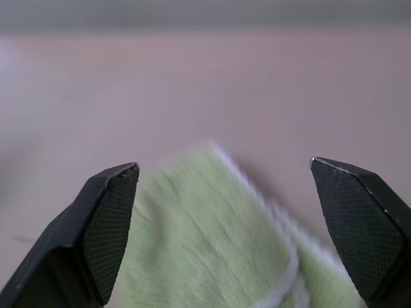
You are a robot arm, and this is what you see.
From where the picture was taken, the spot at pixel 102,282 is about 3 in away.
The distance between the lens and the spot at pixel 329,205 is 3 in.
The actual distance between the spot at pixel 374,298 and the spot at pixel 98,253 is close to 3 in.
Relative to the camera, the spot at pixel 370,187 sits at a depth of 3 in.
